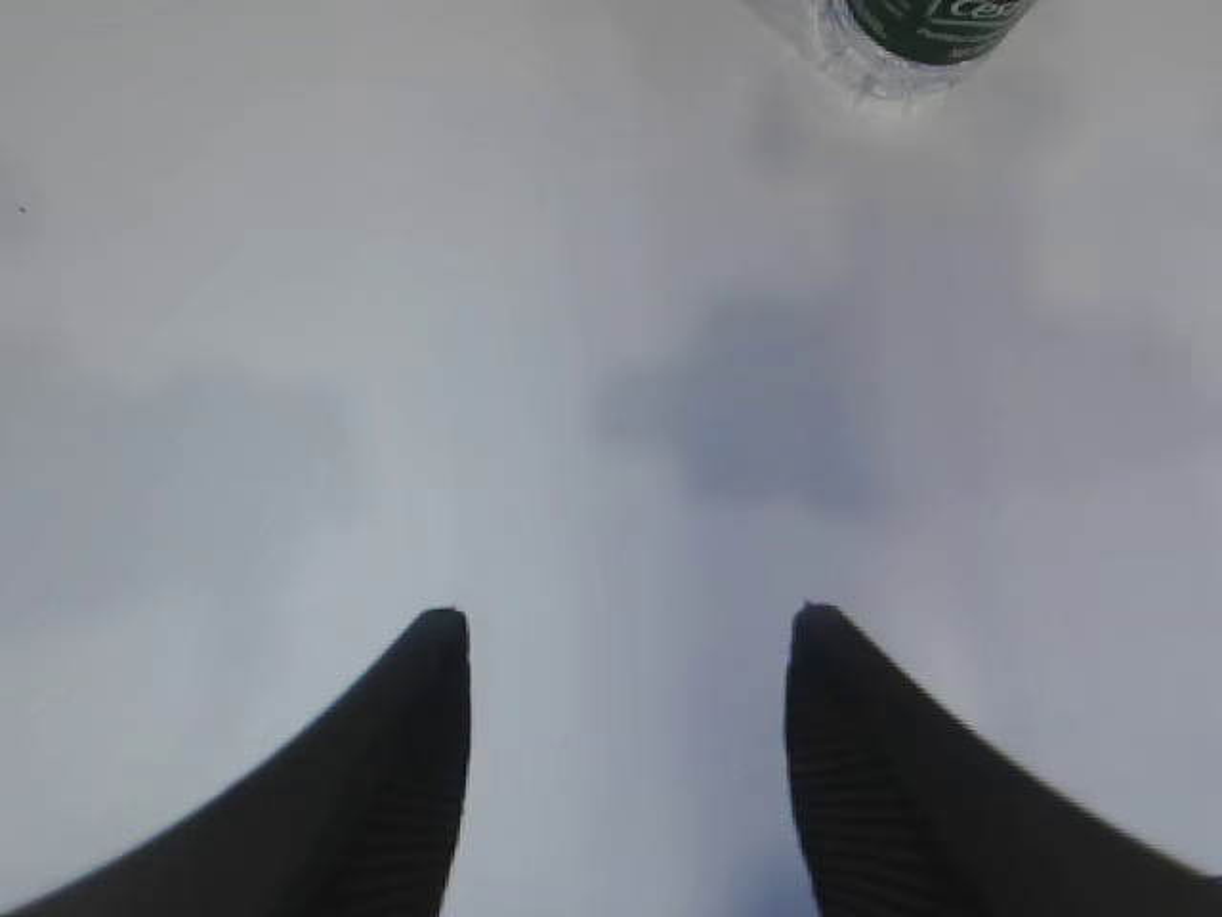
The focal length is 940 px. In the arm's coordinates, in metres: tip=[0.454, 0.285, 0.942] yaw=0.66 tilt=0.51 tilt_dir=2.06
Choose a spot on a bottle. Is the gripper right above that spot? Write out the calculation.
Bottle: pixel (892, 48)
Going straight down, the gripper lands at: (569, 603)
Error right in the picture ≈ 0.092 m
Error up in the picture ≈ 0.166 m
Picture right, in the arm's axes = (cos(yaw), sin(yaw)) = (cos(0.66), sin(0.66)) = (0.790, 0.613)
Picture up, in the arm's axes = (-sin(yaw), cos(yaw)) = (-0.613, 0.790)
Move = error right · picture right + error up · picture up = 0.092 · (0.790, 0.613) + 0.166 · (-0.613, 0.790) = (-0.029, 0.188) m
New position = tip + move = (0.454, 0.285) + (-0.029, 0.188) = (0.425, 0.473) m
Distance to move = √((-0.029)² + 0.188²) = 0.190 m
Lined up (within 0.02 m)? 0.190 ≥ 0.02, so no
